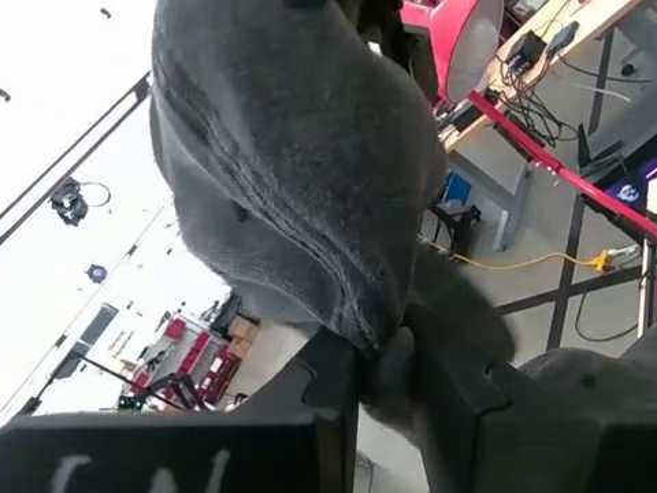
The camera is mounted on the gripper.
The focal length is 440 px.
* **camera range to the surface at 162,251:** 4.0 meters
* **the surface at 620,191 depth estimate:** 1.2 meters
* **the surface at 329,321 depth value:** 0.1 meters
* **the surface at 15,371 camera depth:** 3.3 meters
